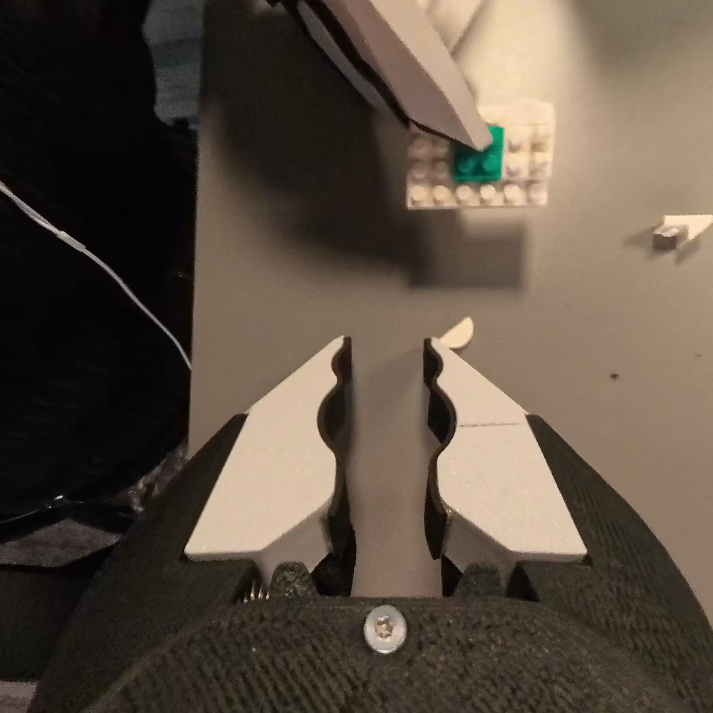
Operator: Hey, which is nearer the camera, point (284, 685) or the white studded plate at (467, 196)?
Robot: point (284, 685)
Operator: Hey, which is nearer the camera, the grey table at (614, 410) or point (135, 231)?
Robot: the grey table at (614, 410)
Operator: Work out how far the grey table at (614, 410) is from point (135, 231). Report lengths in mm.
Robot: ~281 millimetres
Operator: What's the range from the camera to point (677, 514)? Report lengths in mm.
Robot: ~123 millimetres
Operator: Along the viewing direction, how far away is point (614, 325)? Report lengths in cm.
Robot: ~13.6 centimetres
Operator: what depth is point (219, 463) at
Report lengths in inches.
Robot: ~3.3 inches
